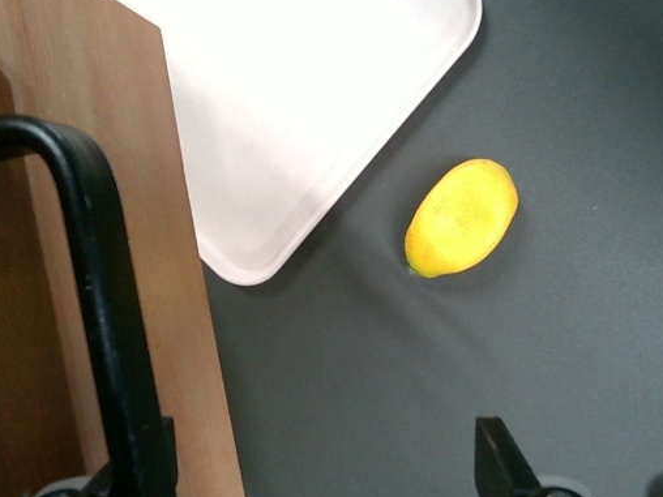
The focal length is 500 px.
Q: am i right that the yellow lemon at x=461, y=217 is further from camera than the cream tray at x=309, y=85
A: no
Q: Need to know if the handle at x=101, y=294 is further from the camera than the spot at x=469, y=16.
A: no
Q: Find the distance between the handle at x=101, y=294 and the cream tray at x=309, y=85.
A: approximately 28.2 centimetres
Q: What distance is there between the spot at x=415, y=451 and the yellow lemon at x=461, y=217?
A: approximately 18.1 centimetres
